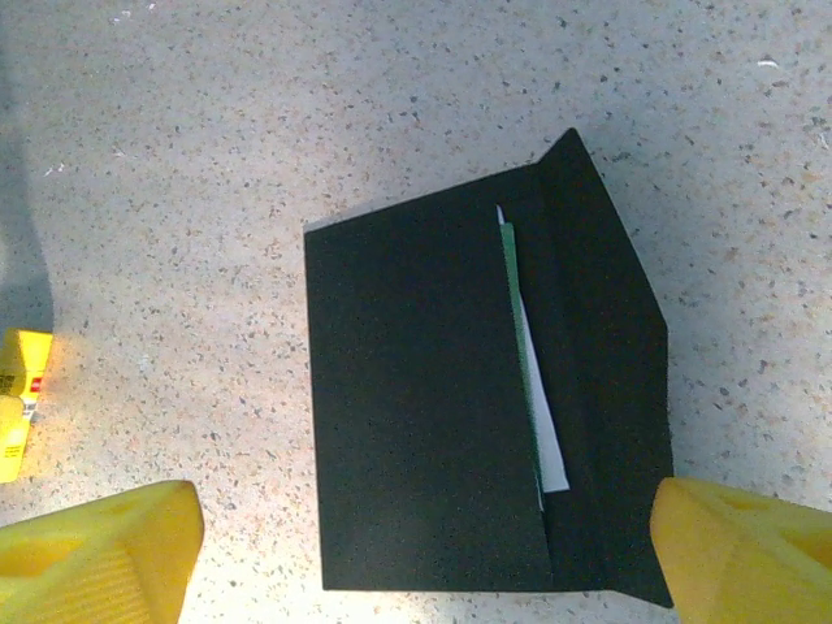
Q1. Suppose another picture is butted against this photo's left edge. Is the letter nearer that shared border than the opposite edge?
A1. no

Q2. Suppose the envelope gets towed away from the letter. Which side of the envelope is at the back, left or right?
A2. right

